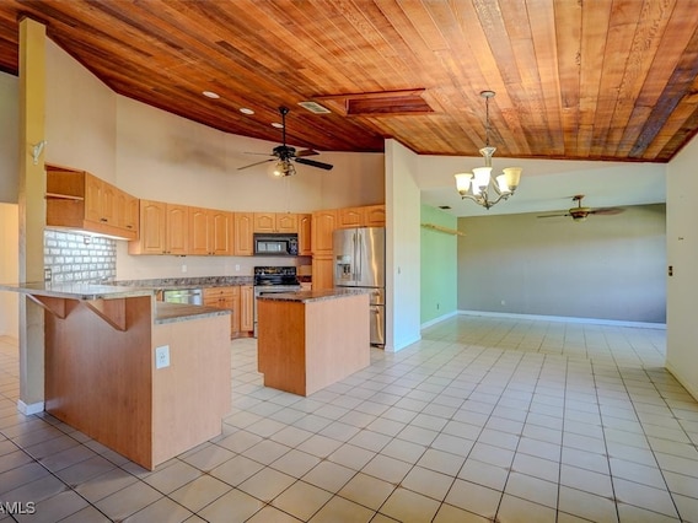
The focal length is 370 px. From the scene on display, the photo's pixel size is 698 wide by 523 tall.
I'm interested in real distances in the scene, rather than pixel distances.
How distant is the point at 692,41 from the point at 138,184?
6.00m

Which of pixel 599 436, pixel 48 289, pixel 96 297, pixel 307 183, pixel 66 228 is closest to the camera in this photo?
pixel 96 297

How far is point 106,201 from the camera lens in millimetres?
4114

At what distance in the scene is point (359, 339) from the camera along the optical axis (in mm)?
4385

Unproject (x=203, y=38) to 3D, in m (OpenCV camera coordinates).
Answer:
(-1.20, -1.84, 2.99)

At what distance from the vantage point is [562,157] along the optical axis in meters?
4.86

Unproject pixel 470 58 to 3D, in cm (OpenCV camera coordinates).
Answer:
(89, -149, 269)

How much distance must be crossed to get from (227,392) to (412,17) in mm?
2918

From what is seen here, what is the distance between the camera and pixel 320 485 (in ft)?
6.96

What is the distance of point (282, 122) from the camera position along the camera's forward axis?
5.37 m

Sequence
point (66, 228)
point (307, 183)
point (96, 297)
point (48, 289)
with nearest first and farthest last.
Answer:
1. point (96, 297)
2. point (48, 289)
3. point (66, 228)
4. point (307, 183)

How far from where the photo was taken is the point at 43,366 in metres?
3.09

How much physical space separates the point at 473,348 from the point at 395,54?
14.1 feet

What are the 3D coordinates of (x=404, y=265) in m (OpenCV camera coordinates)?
(0.86, 0.07, 5.68)

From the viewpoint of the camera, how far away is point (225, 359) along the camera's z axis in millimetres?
2782

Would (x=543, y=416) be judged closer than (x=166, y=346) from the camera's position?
No

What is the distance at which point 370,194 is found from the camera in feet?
21.7

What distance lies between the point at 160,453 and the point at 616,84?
4106 mm

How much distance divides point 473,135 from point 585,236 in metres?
4.99

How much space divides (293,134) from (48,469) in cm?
513

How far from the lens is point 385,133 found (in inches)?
197

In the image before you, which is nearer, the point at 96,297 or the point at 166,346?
the point at 96,297

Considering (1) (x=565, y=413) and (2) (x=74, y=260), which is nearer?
(1) (x=565, y=413)
